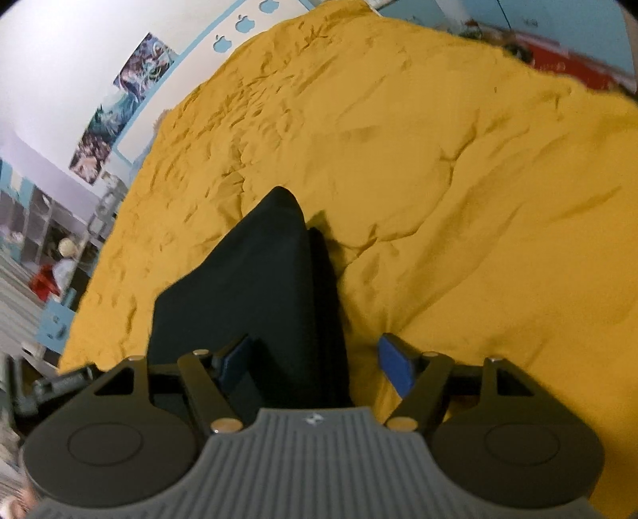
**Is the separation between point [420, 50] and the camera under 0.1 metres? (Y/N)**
N

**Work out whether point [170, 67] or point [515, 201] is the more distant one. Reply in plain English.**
As for point [170, 67] and point [515, 201], the farther away is point [170, 67].

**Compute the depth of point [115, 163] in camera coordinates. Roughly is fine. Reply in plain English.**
Looking through the camera, point [115, 163] is about 1.8 metres away.

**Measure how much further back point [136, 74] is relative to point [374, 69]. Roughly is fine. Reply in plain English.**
Taking point [374, 69] as the reference, point [136, 74] is farther away by 1.0 metres.

